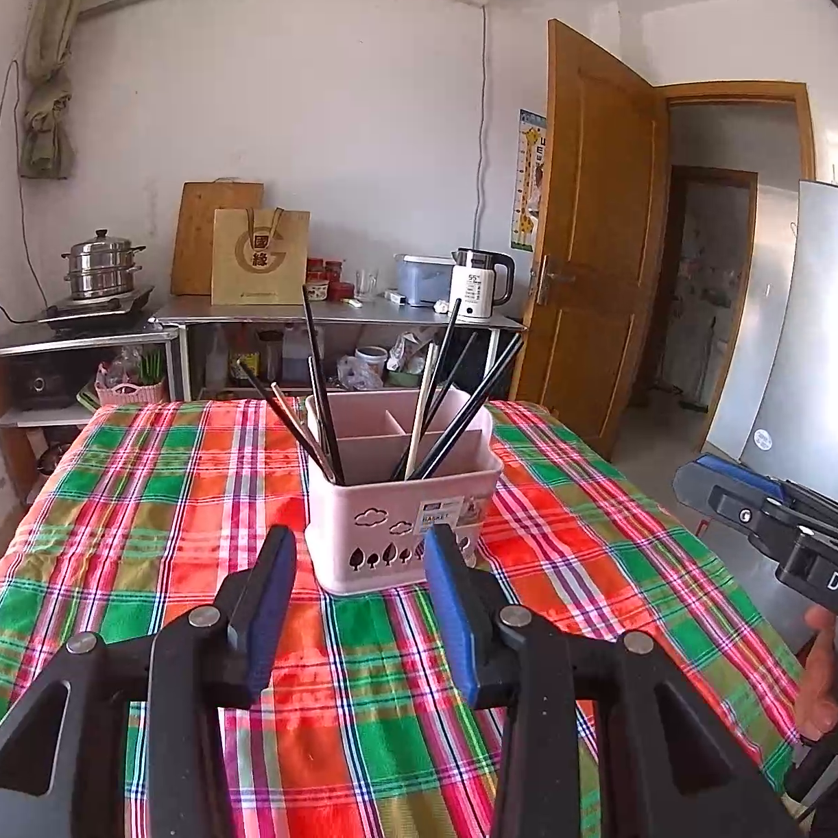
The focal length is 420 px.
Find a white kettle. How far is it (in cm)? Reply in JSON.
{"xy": [472, 276], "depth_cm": 125.6}
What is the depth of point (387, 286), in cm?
165.0
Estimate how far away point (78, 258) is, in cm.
103.9
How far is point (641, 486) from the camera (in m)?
1.875
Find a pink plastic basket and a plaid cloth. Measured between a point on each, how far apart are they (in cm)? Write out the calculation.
Pink plastic basket: at (366, 529), depth ≈ 31.2 cm
Plaid cloth: at (362, 737), depth ≈ 21.8 cm
Gap in the image plane ≈ 12.2 cm
Depth gap = 31.2 - 21.8 = 9.4 cm
Total distance = sqrt(gap in the image plane^2 + depth gap^2) = sqrt(12.2^2 + 9.4^2) = 15.4 cm
